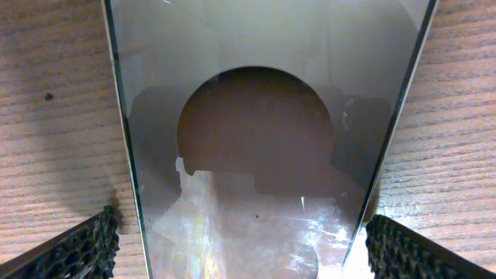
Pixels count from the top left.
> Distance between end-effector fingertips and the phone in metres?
0.055 m
